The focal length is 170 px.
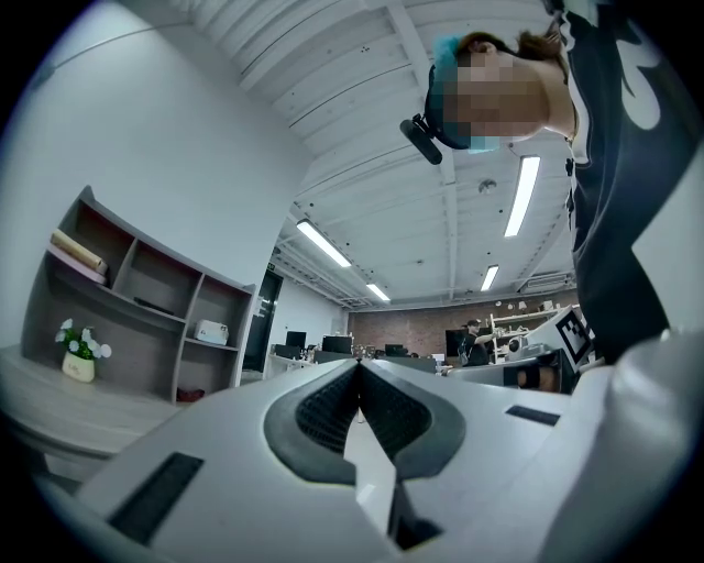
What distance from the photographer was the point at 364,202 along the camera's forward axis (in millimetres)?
2166

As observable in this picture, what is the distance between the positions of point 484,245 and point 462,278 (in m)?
1.41

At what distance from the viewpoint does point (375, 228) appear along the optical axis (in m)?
2.61

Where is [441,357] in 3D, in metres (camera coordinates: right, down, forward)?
(2.317, 2.112, 3.939)

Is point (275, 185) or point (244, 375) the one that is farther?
point (244, 375)

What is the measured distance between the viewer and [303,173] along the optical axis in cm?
139.5

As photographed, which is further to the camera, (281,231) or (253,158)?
(281,231)

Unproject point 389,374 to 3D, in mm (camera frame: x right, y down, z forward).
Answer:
(19, 53, 84)

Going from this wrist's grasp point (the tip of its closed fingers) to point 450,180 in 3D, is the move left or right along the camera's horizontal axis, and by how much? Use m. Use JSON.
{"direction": "right", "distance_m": 1.000}

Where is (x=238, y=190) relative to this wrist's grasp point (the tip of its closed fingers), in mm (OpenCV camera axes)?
(-731, -603, 713)

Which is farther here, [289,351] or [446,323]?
[446,323]

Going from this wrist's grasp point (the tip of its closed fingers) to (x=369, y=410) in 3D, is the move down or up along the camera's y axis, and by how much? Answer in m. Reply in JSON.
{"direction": "down", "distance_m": 0.028}

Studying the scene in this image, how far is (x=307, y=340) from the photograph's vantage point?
4.34m

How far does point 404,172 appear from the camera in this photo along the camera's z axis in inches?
66.27

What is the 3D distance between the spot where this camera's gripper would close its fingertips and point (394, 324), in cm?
512.6

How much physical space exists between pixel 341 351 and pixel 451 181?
9.455 ft

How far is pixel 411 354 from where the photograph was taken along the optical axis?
146.92 inches

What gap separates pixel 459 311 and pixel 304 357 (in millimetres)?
4270

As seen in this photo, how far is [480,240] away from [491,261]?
0.95m

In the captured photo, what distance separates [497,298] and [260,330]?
20.960 feet

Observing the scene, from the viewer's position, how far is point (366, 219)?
8.016ft

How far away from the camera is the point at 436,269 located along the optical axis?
141.73 inches

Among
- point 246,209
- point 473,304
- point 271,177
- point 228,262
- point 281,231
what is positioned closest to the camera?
point 228,262

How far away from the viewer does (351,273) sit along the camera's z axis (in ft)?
12.30

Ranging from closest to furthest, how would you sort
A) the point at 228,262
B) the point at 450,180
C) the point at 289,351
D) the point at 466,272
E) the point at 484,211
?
the point at 228,262
the point at 450,180
the point at 484,211
the point at 289,351
the point at 466,272

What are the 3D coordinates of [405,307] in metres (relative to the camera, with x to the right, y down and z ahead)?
(1.495, 0.830, 4.833)

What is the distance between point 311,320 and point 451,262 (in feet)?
12.64
